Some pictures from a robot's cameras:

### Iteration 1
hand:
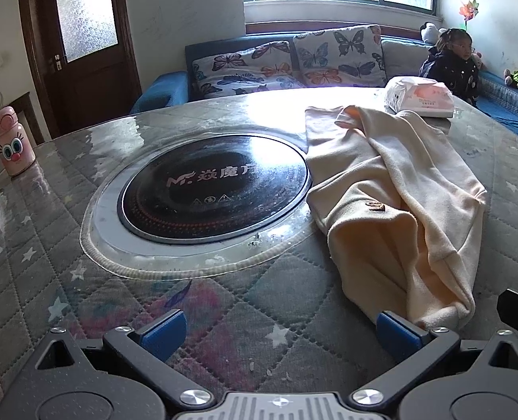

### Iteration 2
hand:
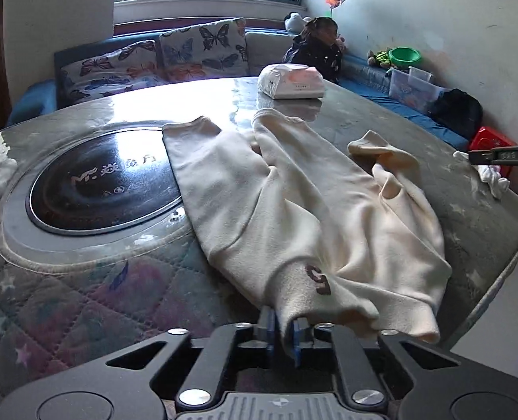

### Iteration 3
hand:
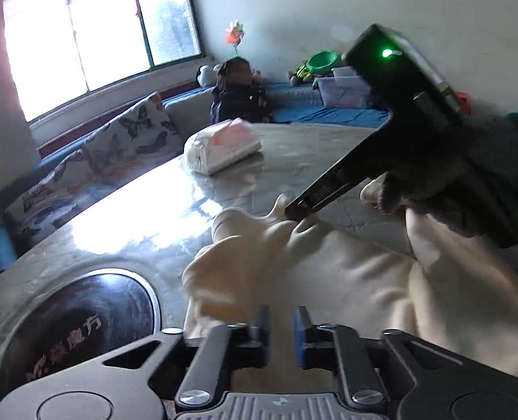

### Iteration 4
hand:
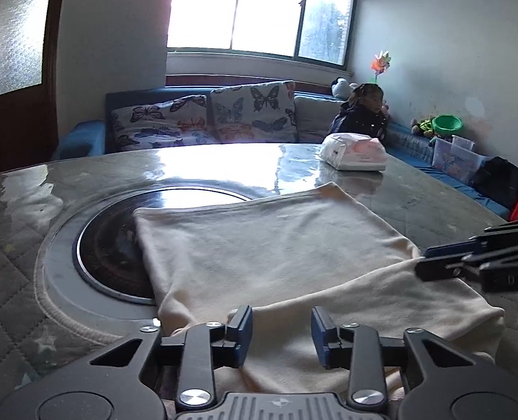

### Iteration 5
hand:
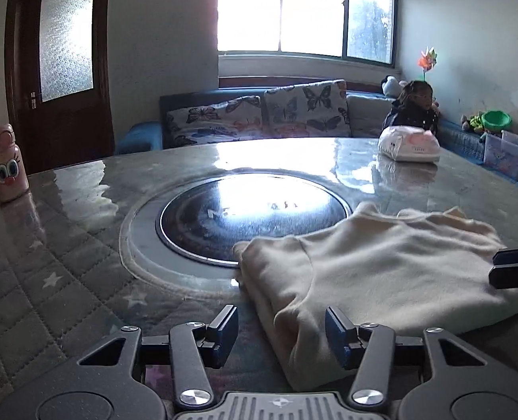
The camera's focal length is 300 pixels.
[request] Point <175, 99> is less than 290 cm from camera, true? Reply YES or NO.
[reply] YES
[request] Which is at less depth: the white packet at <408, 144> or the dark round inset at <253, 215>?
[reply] the dark round inset
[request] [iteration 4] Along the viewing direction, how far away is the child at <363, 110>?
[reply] roughly 168.8 cm
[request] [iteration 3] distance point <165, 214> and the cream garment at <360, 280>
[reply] roughly 29.7 cm
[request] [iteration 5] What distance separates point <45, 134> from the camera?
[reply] roughly 183.8 cm
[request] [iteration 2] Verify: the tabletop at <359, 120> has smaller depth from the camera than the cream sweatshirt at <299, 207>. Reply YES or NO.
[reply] NO
